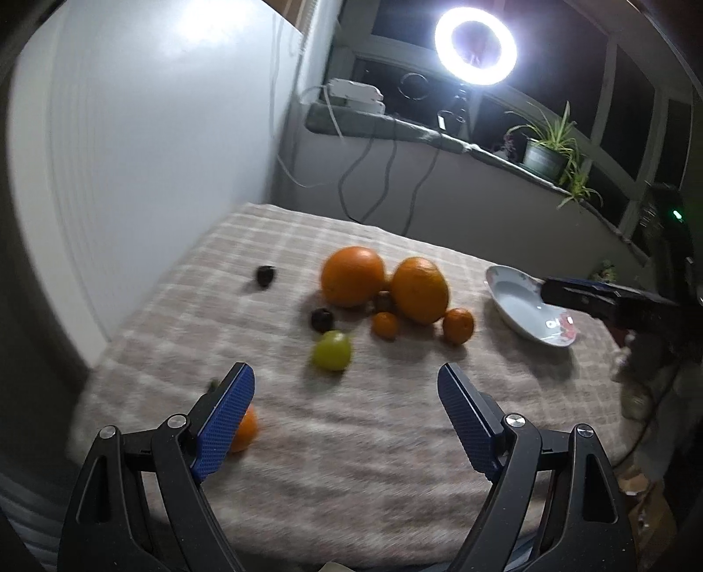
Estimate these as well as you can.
(1) Assuming identical actual sizes, which would cover more pixels: the green grape at <333, 350> or the potted plant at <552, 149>?
1. the green grape
2. the potted plant
Solution: 1
(2) True or false: from the camera, it is false that the green grape at <333, 350> is left of the potted plant?
1. true
2. false
Solution: 2
(3) Looking from the camera, on which side of the green grape at <333, 350> would you fail to find the potted plant, left or right?
1. right
2. left
Solution: 2
(4) Would the potted plant need a longer hook than the green grape at <333, 350> to pull it in to the camera?
1. no
2. yes
Solution: 2
(5) Going from the top of the image toward the bottom, which do you get to later: the green grape at <333, 350> or the potted plant?
1. the potted plant
2. the green grape
Solution: 2
